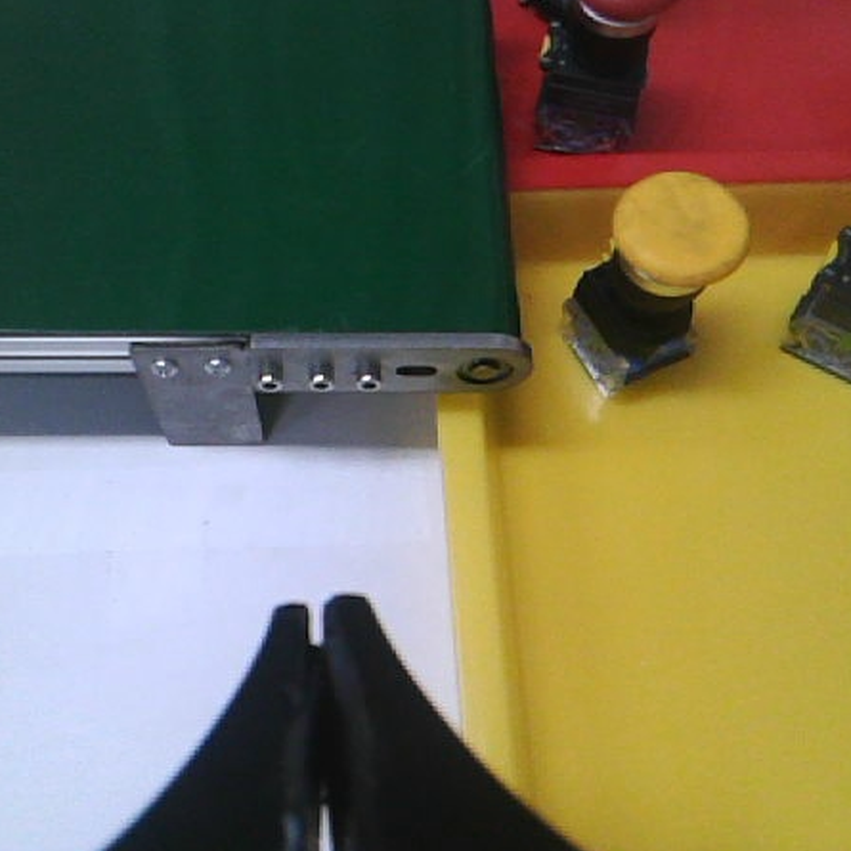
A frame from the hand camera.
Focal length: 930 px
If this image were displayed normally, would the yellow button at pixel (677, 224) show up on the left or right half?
Right.
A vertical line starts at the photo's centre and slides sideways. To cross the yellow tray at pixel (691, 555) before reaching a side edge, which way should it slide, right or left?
Right.
